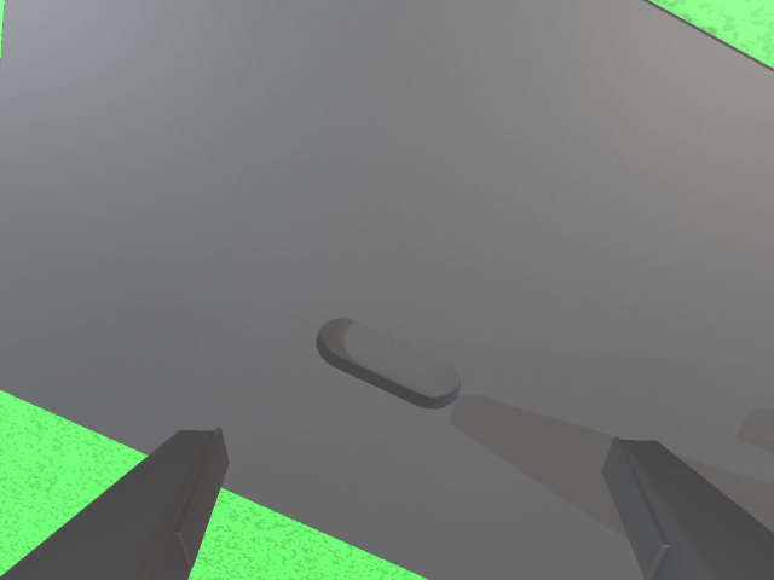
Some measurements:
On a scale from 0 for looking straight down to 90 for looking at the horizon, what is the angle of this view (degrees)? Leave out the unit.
28

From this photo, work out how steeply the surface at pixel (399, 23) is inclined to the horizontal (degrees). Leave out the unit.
0

